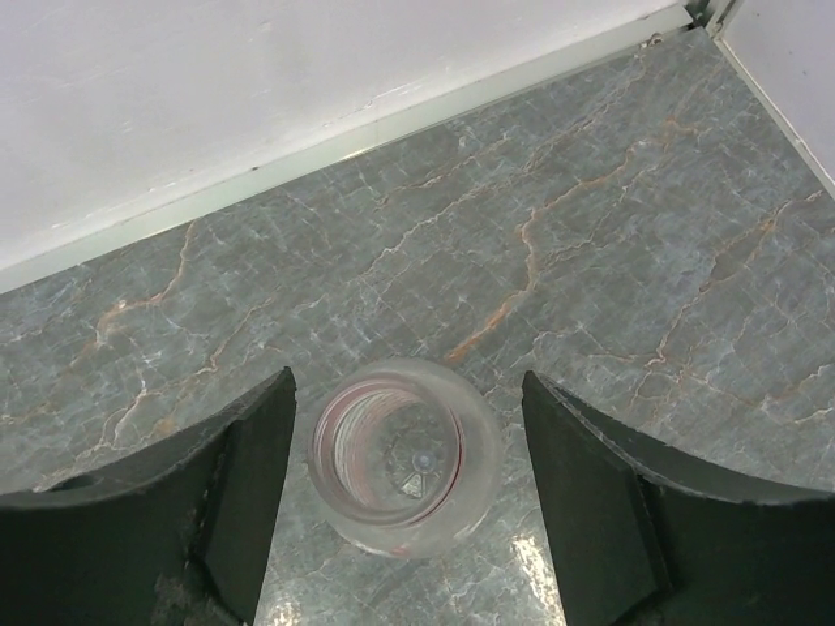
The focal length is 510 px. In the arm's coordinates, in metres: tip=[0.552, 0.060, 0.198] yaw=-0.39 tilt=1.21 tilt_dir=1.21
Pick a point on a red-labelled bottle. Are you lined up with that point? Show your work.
Red-labelled bottle: at (403, 457)
Going straight down, the gripper lands at: (429, 443)
Gap right in the image ≈ -0.015 m
Gap up in the image ≈ -0.007 m
Image right, in the arm's axes = (cos(yaw), sin(yaw)) = (cos(-0.39), sin(-0.39)) = (0.925, -0.380)
Image up, in the arm's axes = (-sin(yaw), cos(yaw)) = (0.380, 0.925)
Move = gap right × image right + gap up × image up = -0.015 × (0.925, -0.380) + (-0.007) × (0.380, 0.925) = (-0.017, -0.001) m
Target = tip + move = (0.552, 0.060) + (-0.017, -0.001) = (0.535, 0.059) m
Length of the move = √((-0.017)² + (-0.001)²) = 0.017 m
Lined up (within 0.02 m)? 0.017 < 0.02, so yes
